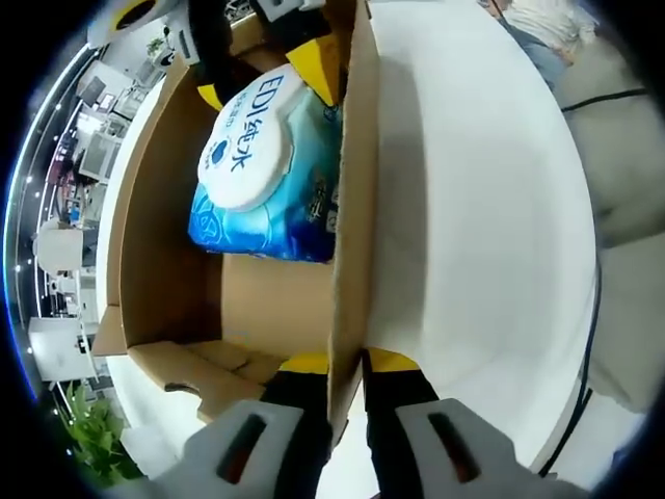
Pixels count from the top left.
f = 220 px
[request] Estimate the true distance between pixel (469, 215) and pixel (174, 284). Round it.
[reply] around 0.22 m
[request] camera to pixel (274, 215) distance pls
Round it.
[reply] around 0.10 m
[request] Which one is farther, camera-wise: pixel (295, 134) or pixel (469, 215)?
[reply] pixel (469, 215)
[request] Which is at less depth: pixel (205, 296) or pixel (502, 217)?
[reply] pixel (502, 217)
